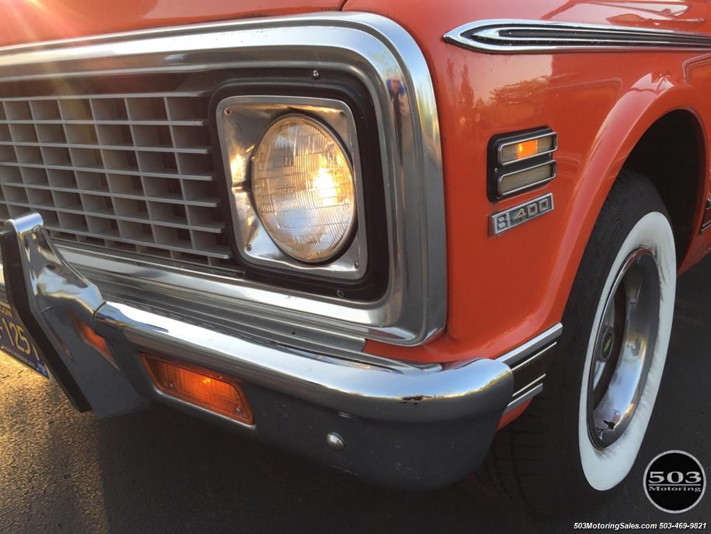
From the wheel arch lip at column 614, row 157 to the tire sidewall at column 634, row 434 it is 0.7 metres.
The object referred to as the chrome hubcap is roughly 0.4 metres long.
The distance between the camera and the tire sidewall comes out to 2.0 metres.
